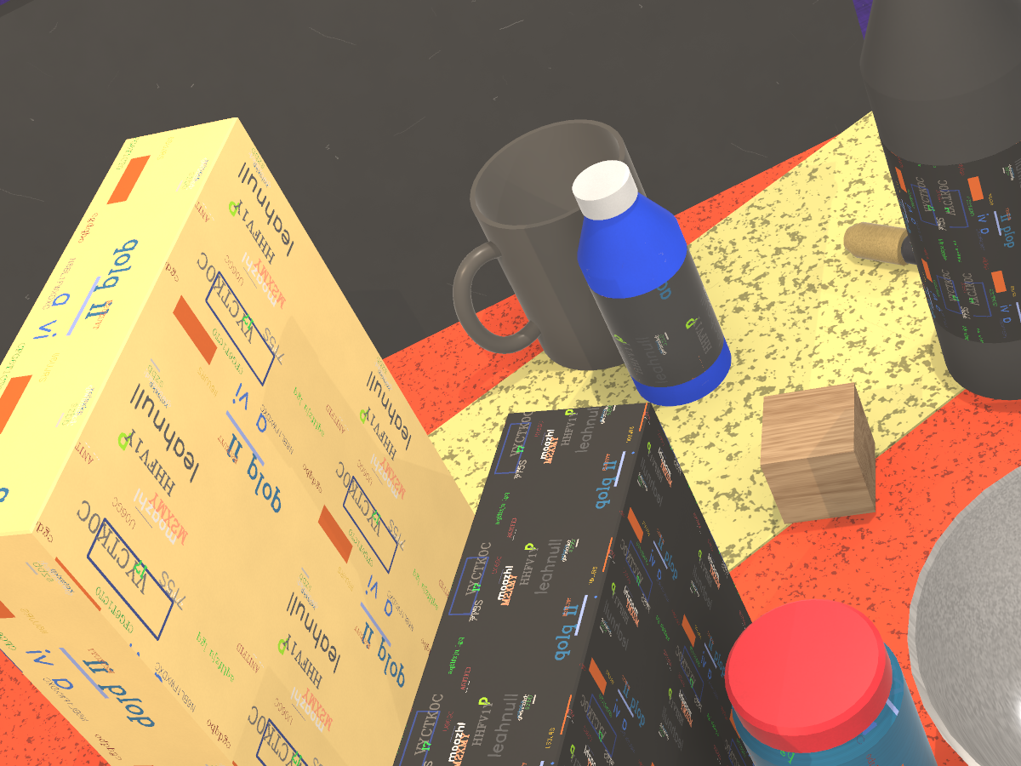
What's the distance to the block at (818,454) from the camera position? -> 30.9 inches
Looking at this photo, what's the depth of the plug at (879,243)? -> 35.9 inches
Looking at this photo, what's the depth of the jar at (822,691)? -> 23.3 inches
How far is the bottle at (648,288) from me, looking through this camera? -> 33.6 inches
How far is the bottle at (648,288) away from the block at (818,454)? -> 5.0 inches
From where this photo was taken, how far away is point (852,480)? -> 31.2 inches
